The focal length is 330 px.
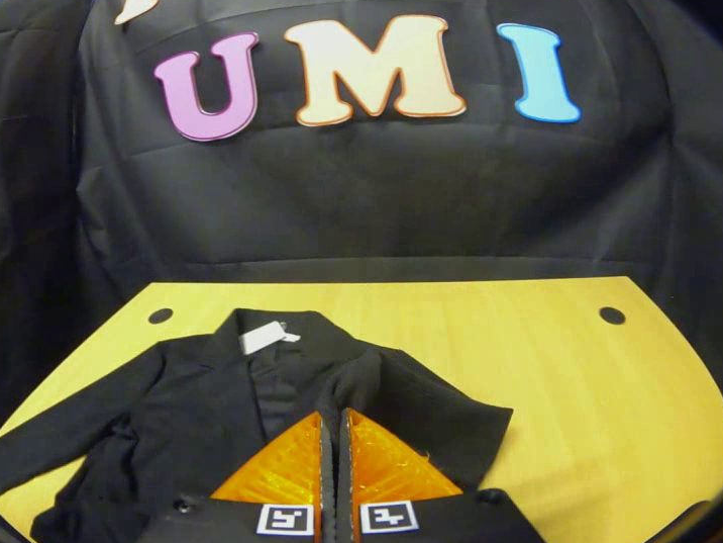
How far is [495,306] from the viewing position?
50.9 cm

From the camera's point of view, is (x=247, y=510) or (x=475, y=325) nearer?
(x=247, y=510)

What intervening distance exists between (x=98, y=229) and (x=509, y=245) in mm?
1090

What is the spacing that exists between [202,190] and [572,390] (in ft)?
2.820

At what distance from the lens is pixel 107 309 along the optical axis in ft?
2.614

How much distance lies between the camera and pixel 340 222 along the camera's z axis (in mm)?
750

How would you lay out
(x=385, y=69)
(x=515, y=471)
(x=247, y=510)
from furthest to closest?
1. (x=385, y=69)
2. (x=515, y=471)
3. (x=247, y=510)

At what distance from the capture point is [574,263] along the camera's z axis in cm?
73.5

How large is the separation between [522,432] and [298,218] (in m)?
0.657

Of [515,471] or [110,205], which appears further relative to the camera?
[110,205]

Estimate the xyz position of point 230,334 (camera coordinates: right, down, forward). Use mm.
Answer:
(-197, 105, 467)

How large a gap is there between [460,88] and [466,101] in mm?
34

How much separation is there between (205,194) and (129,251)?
1.078ft

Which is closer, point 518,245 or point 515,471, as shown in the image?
point 515,471

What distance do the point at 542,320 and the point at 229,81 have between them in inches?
32.33

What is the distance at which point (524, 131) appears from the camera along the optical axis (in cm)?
60.1

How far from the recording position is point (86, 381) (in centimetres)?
35.9

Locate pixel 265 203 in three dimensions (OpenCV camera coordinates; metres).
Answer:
(-0.220, -0.184, 0.742)

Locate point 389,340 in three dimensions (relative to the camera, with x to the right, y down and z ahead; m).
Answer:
(0.041, 0.108, 0.458)

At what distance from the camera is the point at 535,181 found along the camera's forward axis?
0.654 metres

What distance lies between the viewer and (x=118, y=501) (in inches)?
6.93

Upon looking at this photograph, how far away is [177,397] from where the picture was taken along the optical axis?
1.139 ft

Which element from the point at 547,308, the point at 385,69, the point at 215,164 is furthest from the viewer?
the point at 215,164
